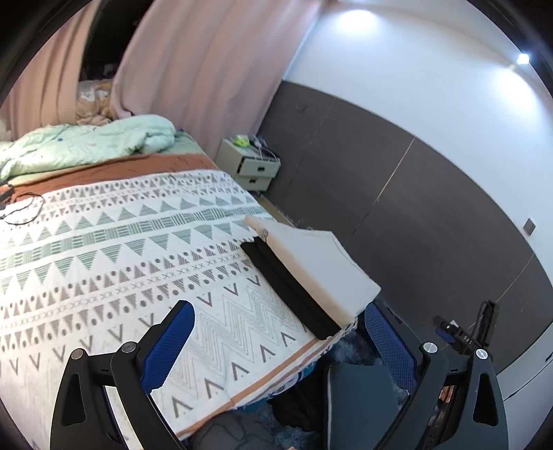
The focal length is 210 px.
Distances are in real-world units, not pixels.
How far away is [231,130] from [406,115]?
135.2cm

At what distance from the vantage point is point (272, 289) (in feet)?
2.085

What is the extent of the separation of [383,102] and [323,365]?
5.401 feet

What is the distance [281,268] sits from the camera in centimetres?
60.7

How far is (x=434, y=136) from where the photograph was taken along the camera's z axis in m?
0.931

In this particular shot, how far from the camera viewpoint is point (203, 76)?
3.696 feet

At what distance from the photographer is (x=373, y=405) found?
671mm

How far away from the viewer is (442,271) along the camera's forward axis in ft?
3.439

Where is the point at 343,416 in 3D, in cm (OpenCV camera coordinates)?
(26.3, 70.5, 60.0)

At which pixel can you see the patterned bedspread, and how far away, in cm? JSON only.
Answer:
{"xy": [121, 249], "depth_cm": 49.6}

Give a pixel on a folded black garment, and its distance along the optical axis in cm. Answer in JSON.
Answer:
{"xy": [286, 287], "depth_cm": 59.6}

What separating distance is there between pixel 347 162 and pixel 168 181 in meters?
1.229

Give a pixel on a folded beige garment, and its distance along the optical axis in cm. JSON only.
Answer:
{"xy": [318, 266], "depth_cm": 61.9}

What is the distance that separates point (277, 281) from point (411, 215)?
3.510 feet

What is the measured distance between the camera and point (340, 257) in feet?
2.353

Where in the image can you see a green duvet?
(86, 142)

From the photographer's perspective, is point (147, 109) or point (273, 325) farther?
point (147, 109)

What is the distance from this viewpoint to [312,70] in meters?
1.423

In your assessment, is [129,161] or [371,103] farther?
[371,103]

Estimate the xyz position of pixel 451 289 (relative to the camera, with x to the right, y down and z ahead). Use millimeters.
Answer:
(1124, 319, 1002)

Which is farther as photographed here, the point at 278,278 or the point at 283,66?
the point at 283,66
